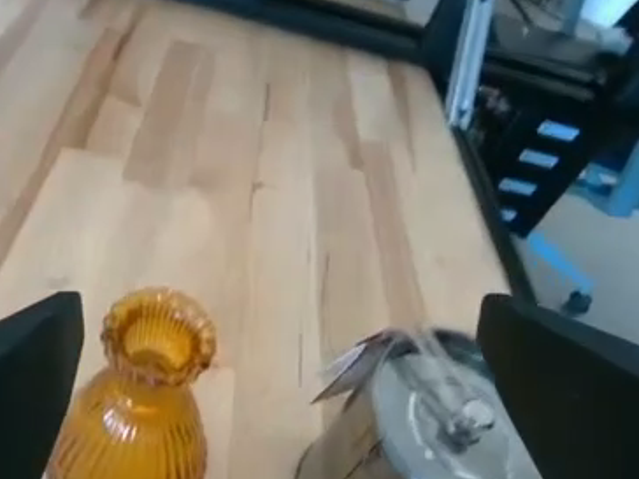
What is the depth value of point (311, 174)?
1: 43.1 cm 2: 21.8 cm 3: 85.4 cm
=> 1
From this vantage point, how far off is point (608, 423)?
1: 21.8 cm 2: 13.5 cm 3: 5.2 cm 4: 8.4 cm
=> 4
Point (136, 99) and point (37, 350): which of them is farther from the lens?
1: point (136, 99) 2: point (37, 350)
=> 1
quick q: point (480, 41) under 80 cm from the cam?
1: No 2: Yes
=> 2
please estimate depth for point (157, 97)
1: 66.3 cm 2: 43.0 cm
=> 2
How far off is point (188, 425) from whoever took this picture?
1: 46.5 cm 2: 21.8 cm 3: 4.8 cm 4: 10.2 cm
=> 2
